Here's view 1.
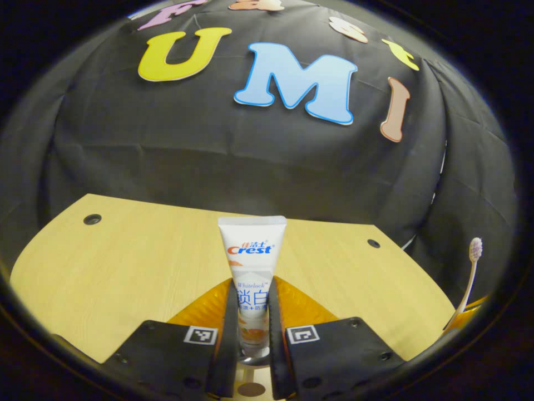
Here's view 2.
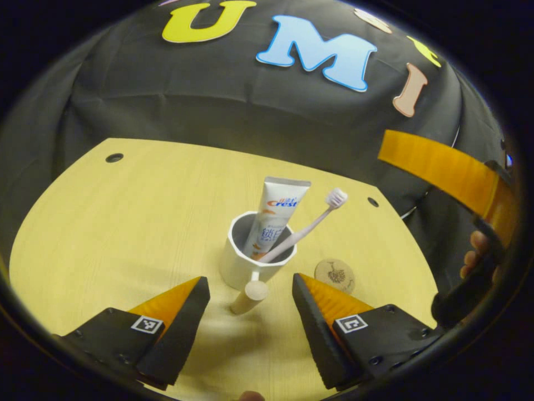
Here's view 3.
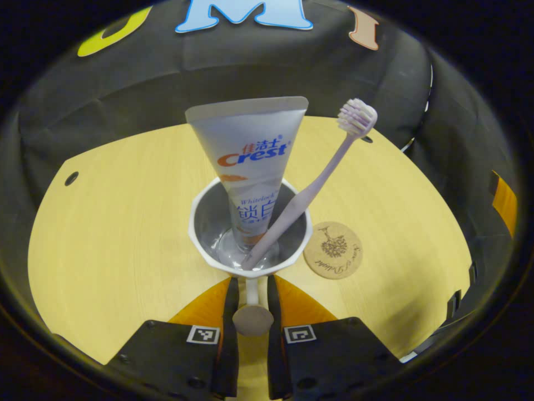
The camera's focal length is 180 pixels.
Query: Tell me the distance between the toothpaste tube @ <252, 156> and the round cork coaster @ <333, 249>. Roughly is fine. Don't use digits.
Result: two hundred twenty-two millimetres
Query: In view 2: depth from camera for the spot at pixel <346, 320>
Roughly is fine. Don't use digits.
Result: sixty-four millimetres
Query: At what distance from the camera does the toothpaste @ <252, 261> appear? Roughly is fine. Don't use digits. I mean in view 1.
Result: one hundred three millimetres
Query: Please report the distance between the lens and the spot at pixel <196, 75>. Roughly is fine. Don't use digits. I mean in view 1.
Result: three hundred sixty-five millimetres
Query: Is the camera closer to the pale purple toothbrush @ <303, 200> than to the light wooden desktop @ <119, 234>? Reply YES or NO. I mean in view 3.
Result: YES
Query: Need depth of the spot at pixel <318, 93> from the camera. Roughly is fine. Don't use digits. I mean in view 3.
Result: four hundred seventy-nine millimetres
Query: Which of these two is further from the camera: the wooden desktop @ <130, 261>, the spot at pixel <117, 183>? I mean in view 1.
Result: the spot at pixel <117, 183>
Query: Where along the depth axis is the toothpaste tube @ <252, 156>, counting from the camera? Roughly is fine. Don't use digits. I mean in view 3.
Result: sixty-seven millimetres
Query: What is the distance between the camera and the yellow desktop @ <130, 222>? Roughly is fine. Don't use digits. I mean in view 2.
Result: two hundred thirty-eight millimetres
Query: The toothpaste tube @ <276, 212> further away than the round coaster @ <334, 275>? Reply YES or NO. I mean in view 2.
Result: NO
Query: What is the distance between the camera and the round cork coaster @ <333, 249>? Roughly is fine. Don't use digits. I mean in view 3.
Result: two hundred thirty-seven millimetres
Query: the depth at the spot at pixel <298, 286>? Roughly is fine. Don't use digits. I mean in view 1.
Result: three hundred three millimetres
